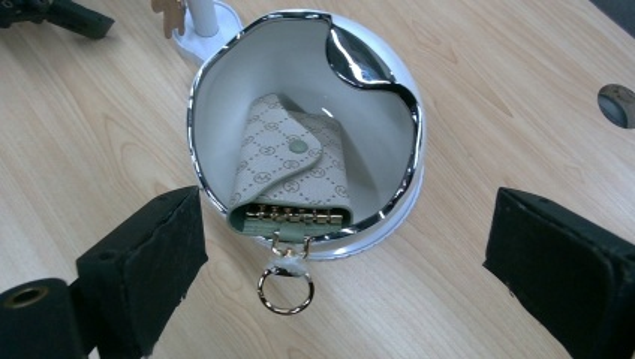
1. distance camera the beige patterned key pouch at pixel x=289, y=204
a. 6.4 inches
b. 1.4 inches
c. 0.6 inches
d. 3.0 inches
a
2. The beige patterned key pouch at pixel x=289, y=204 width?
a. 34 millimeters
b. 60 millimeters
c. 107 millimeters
b
